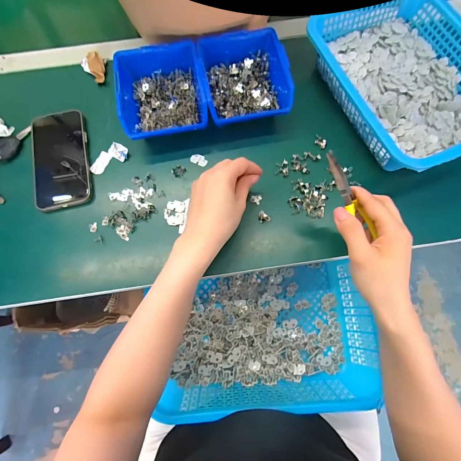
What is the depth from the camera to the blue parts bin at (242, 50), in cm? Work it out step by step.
Edge pixels: (238, 32), (255, 119)
Actual size across the view ≈ 13.7 cm
Apparent size = √((255 - 238)² + (119 - 32)²) = 89 px
Focal length ≈ 260 px
Distance = focal length × actual size / apparent size = 260 × 13.7 / 89 = 40.0 cm
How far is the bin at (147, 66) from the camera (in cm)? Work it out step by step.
Edge pixels: (152, 46), (166, 135)
Actual size across the view ≈ 13.7 cm
Apparent size = √((166 - 152)² + (135 - 46)²) = 90 px
Distance = focal length × actual size / apparent size = 260 × 13.7 / 90 = 39.6 cm
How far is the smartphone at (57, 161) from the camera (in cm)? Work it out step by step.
Edge pixels: (55, 113), (64, 208)
Actual size across the view ≈ 14.3 cm
Apparent size = √((64 - 55)² + (208 - 113)²) = 95 px
Distance = focal length × actual size / apparent size = 260 × 14.3 / 95 = 39.1 cm
